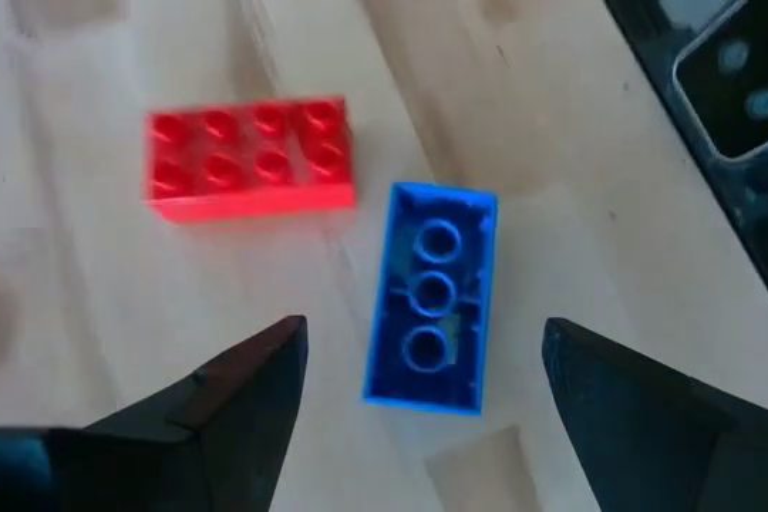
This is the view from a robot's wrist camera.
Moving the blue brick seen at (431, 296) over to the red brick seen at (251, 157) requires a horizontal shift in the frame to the left.
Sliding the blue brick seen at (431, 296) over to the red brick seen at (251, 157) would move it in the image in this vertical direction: up.
